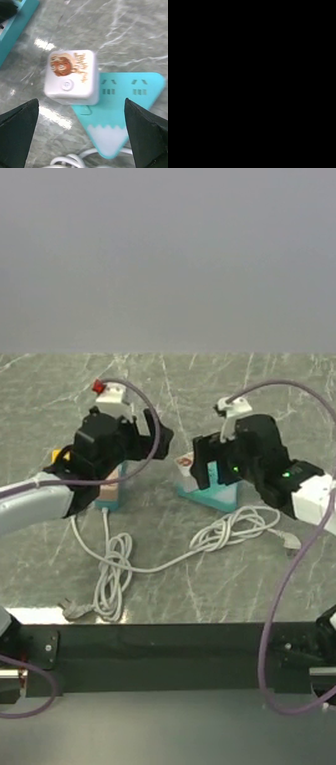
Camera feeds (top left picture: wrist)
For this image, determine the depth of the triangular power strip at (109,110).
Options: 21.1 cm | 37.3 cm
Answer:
21.1 cm
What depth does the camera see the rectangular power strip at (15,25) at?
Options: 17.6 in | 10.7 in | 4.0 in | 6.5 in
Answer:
10.7 in
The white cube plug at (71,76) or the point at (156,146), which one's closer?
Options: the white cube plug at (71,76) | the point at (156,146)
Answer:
the point at (156,146)
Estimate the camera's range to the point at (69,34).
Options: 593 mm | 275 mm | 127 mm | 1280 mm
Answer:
275 mm
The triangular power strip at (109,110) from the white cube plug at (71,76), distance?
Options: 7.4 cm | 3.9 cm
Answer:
7.4 cm
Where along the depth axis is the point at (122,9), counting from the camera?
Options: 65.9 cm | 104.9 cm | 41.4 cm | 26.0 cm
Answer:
26.0 cm
